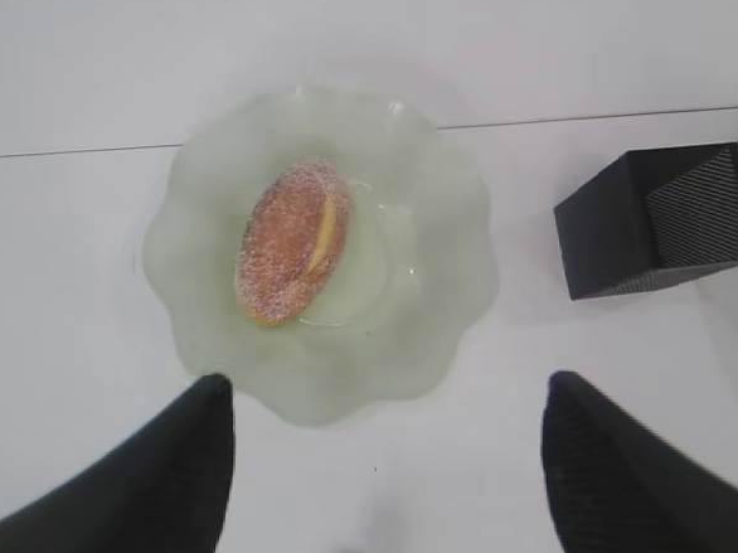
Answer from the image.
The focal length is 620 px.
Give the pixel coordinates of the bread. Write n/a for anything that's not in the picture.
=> (291, 239)
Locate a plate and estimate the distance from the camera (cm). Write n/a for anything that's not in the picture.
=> (440, 251), 42.4 centimetres
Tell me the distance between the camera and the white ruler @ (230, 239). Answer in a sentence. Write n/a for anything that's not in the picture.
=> n/a
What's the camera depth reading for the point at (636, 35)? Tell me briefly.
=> Estimated at 50.2 centimetres.
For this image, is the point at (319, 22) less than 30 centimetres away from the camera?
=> no
